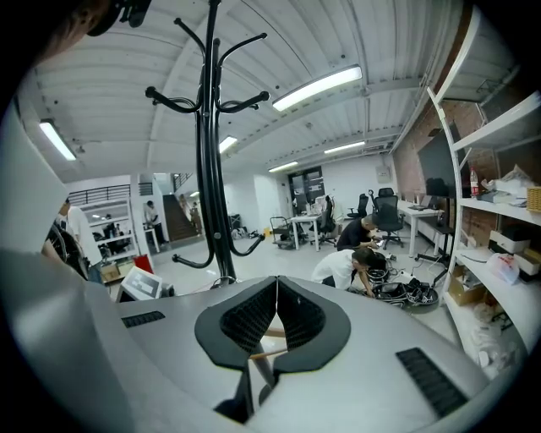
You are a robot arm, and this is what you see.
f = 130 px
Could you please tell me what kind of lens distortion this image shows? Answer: Fisheye distortion with dark corners
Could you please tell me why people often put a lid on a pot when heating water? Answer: A lid keeps heat and steam in, so the water boils faster and uses less energy.
Is it the case that point (x=267, y=149) is closer to the camera than point (x=384, y=197)? Yes or no? Answer: no
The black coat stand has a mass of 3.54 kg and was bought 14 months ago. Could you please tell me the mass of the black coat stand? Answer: 3.54 kg
Which is closest to the camera between point (x=310, y=208) and the rack at (x=208, y=168)? Answer: rack at (x=208, y=168)
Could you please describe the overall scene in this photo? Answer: This is a wide, fisheye view of a bright workshop or office with white walls, desks, office chairs and shelves. Two people are bent low near a pile of dark cables on the floor, and other people are in the background on the left. A black coat stand rises in the foreground, behind the dark gripper jaws.
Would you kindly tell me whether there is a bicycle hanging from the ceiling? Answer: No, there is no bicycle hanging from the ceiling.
Please identify which of point (x=262, y=102) and point (x=202, y=276) is nearest the camera. Answer: point (x=262, y=102)
